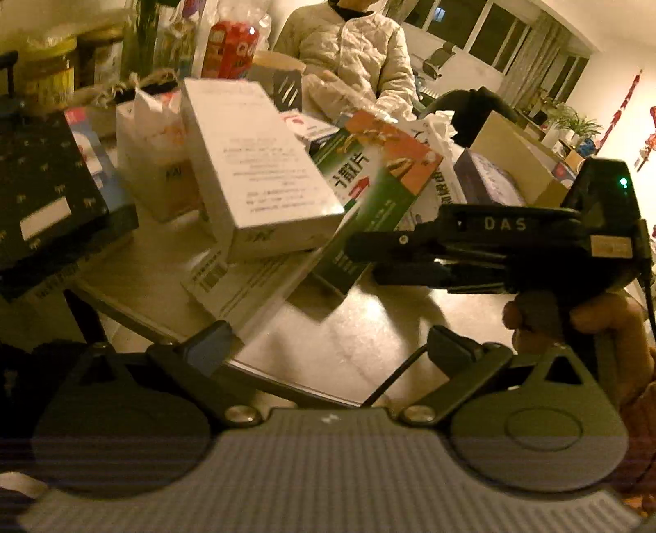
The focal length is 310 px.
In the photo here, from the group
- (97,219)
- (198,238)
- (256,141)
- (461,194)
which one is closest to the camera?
(97,219)

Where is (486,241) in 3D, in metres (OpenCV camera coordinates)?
(0.076, -0.006, 0.132)

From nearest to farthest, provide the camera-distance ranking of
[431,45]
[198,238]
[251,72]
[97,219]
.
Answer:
[97,219] < [198,238] < [251,72] < [431,45]

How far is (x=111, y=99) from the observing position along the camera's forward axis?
203 mm

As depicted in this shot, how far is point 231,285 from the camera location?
159 millimetres

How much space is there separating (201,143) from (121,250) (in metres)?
0.097

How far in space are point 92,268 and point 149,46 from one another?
324 mm

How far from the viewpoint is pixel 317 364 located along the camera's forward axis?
6.86 inches

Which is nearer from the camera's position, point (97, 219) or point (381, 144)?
point (97, 219)

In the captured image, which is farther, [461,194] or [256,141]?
[461,194]

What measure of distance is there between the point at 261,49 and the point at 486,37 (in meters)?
4.835

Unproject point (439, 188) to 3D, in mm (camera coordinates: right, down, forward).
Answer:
(95, -57, 248)

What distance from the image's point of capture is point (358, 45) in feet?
2.393

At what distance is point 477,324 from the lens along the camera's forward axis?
0.248m

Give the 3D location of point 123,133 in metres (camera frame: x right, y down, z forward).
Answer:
(-0.155, -0.090, 0.178)

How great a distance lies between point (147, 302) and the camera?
157mm

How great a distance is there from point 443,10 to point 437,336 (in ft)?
16.606

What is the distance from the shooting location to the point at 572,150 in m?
2.403

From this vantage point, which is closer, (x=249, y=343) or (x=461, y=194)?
(x=249, y=343)

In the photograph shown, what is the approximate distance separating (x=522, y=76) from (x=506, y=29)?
0.820 meters

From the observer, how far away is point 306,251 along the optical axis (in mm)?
171

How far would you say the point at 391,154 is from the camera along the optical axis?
23.1 centimetres

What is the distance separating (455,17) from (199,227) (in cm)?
504.4
